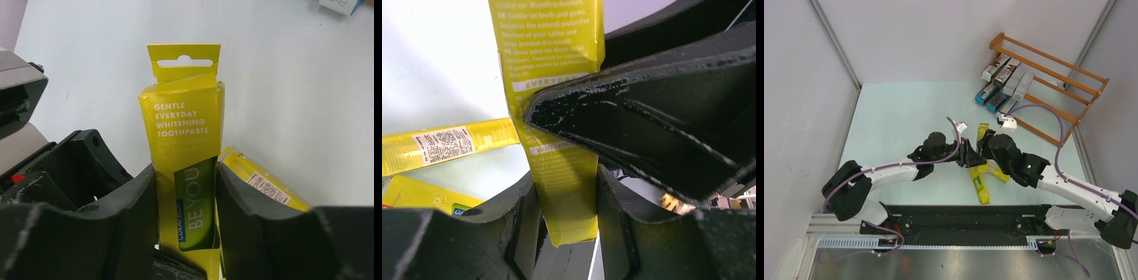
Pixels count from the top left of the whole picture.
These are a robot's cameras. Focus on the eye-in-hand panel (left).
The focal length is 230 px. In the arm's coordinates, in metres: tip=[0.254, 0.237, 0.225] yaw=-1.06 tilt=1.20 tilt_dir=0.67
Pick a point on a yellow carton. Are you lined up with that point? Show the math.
Yellow carton: pixel (181, 122)
Going straight down, the gripper lands at: (187, 166)
Gap right in the picture ≈ 0.015 m, ignoring height (the point only appears left of the landing spot because of the viewpoint)
Gap up in the picture ≈ 0.016 m
Picture right, in the arm's axes = (cos(yaw), sin(yaw)) = (cos(-1.06), sin(-1.06)) = (0.489, -0.872)
Picture up, in the arm's axes = (-sin(yaw), cos(yaw)) = (0.872, 0.489)
Move = gap right · picture right + gap up · picture up = 0.015 · (0.489, -0.872) + 0.016 · (0.872, 0.489) = (0.021, -0.005) m
New position = tip + move = (0.254, 0.237) + (0.021, -0.005) = (0.275, 0.232) m
Length of the move = √(0.021² + (-0.005)²) = 0.022 m
Lined up (within 0.02 m)? 0.022 ≥ 0.02, so no
